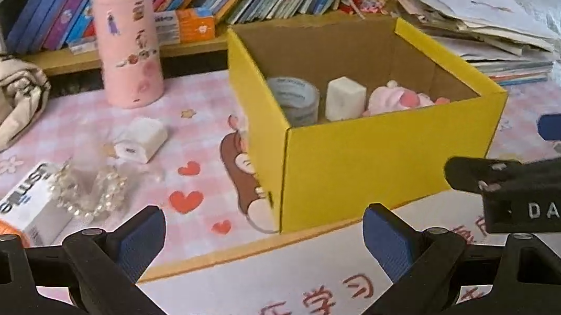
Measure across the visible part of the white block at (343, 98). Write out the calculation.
Actual span ≈ 4.9 cm
Edges: (326, 98), (365, 98)
Span in pixels = 365 - 326 = 39 px
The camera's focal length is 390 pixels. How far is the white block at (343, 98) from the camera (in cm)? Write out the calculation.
Distance = focal length · actual span / span in pixels = 390 · 4.9 / 39 = 49.0 cm
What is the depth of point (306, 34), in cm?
47.9
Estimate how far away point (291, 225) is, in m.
0.342
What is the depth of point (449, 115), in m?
0.323
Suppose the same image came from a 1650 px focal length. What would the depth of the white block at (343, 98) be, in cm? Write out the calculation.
Distance = focal length · actual span / span in pixels = 1650 · 4.9 / 39 = 207.3 cm
